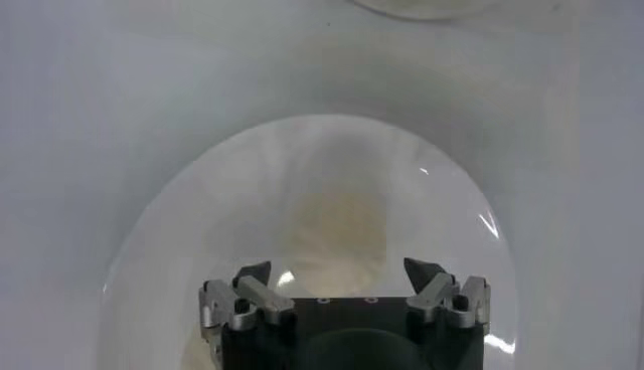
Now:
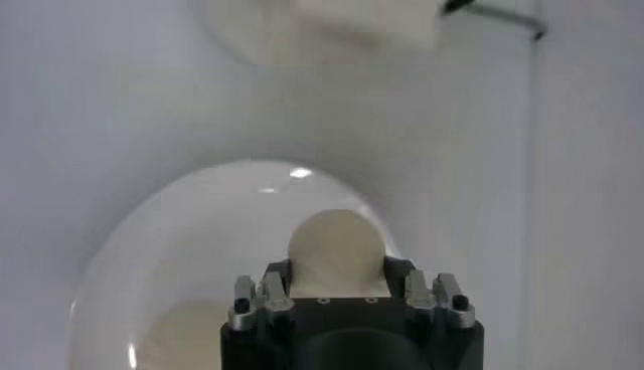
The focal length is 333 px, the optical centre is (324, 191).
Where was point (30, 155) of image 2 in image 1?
[55, 103]
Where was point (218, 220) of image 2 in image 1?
[277, 193]
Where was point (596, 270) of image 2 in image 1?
out of view
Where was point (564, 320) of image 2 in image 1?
out of view
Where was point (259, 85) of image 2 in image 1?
[327, 30]
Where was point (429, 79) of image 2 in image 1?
[527, 33]
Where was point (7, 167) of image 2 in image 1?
[28, 117]
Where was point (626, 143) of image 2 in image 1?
out of view
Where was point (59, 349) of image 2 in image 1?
[89, 340]
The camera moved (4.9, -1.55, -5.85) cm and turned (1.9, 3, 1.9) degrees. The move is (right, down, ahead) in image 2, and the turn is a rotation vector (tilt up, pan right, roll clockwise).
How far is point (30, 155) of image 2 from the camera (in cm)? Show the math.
Same point in image 1: (55, 103)
Lens distortion: small
With the camera's turn undone = (55, 103) rotated by (-1.9, -3, -1.9) degrees = (24, 121)
Parallax in y = 121 - 155 = -34 px
Pixels from centre = 121 - 191 = -70 px
Depth = (focal length * move down - pixels from centre * move ahead) / parallax = (333 * (-1.55) - (-70) * (-5.85)) / (-34) = (-516.15 - 409.5) / (-34) = -925.65 / (-34) = 27.2 cm
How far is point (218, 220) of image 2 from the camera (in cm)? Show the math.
Same point in image 1: (277, 193)
Lens distortion: small
With the camera's turn undone = (277, 193) rotated by (-1.9, -3, -1.9) degrees = (259, 206)
Parallax in x = 259 - 218 = 41 px
Pixels from centre = 259 - 324 = -65 px
Depth = (focal length * move right - pixels from centre * move ahead) / parallax = (333 * 4.9 - (-65) * (-5.85)) / 41 = (1631.7 - 380.25) / 41 = 1251.45 / 41 = 30.5 cm
